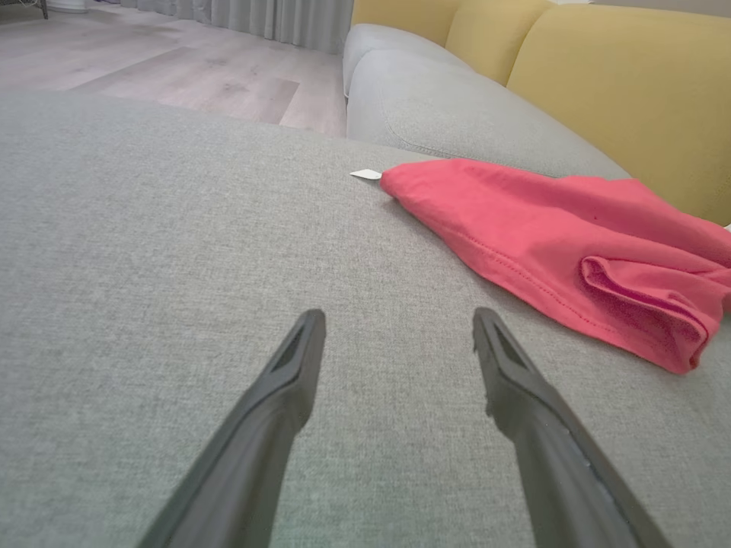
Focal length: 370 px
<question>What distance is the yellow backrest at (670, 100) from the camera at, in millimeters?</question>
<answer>approximately 717 millimeters</answer>
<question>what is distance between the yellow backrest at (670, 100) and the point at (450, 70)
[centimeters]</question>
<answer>approximately 63.4 centimeters</answer>
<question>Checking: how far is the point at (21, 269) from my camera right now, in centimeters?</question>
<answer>approximately 17.0 centimeters</answer>
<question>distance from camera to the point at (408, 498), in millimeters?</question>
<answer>approximately 128 millimeters</answer>
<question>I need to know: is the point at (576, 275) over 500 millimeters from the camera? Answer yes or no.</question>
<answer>no</answer>
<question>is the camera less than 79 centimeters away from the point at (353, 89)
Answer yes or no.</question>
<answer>no</answer>
